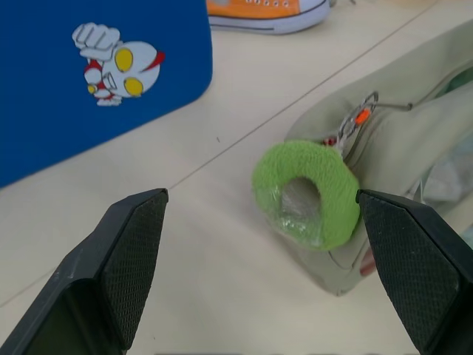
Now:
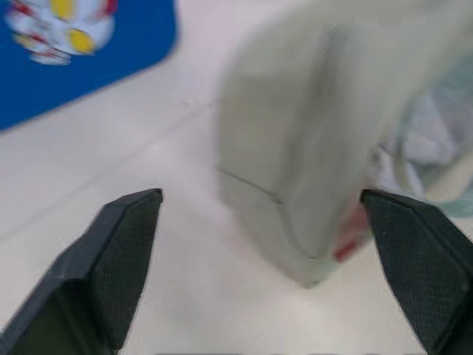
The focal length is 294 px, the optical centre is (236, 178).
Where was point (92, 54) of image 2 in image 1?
[139, 96]
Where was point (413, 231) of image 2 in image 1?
on the gripper
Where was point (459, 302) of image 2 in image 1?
on the gripper
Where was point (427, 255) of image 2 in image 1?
on the gripper
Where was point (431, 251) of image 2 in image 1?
on the gripper
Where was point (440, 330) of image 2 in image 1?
on the gripper
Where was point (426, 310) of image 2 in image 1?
on the gripper
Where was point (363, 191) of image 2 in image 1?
on the gripper
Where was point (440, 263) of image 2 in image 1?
on the gripper
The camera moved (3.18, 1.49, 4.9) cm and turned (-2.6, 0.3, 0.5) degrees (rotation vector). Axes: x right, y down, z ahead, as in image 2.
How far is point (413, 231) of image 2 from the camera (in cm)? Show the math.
Match in image 1: it moves with the camera, so can't triangulate
Depth ≈ 7.5 cm
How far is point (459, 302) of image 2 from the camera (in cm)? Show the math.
Match in image 1: it moves with the camera, so can't triangulate
Depth ≈ 6.0 cm
